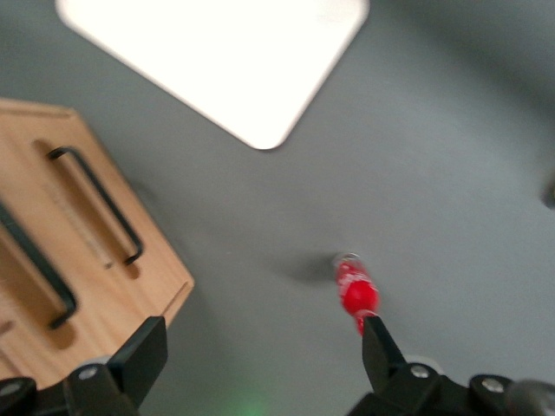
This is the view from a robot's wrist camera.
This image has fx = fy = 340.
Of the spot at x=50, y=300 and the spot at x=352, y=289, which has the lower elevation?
the spot at x=352, y=289
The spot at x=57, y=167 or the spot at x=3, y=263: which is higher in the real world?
the spot at x=3, y=263
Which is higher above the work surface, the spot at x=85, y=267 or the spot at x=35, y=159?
the spot at x=85, y=267
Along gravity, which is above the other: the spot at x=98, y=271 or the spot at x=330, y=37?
the spot at x=98, y=271
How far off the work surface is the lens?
53.8 centimetres
